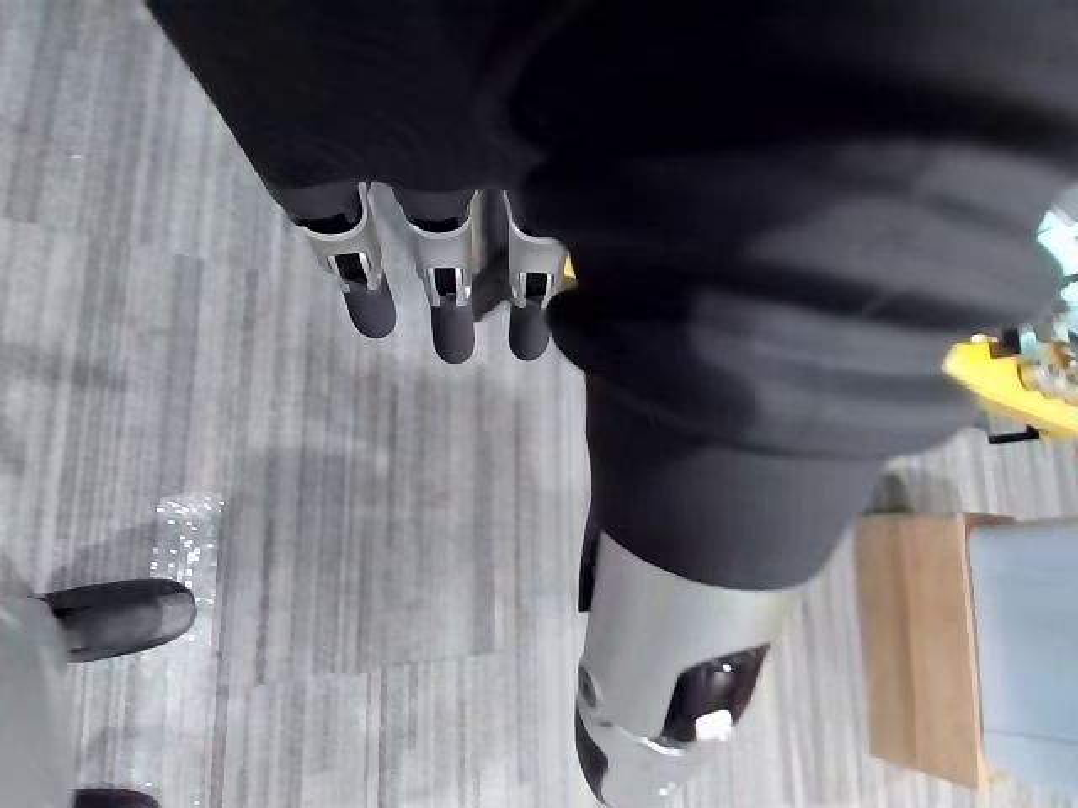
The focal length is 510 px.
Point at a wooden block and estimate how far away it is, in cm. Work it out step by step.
Location: (918, 640)
Edge pixels: (914, 768), (933, 515)
Apparent span = √((933 - 914)² + (768 - 515)²) = 254 px
Physical span ≈ 52.1 cm
Depth = focal length · physical span / apparent span = 510 · 52.1 / 254 = 104.6 cm
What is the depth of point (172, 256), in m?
0.54
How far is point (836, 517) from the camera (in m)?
0.07
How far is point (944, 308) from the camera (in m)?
0.06
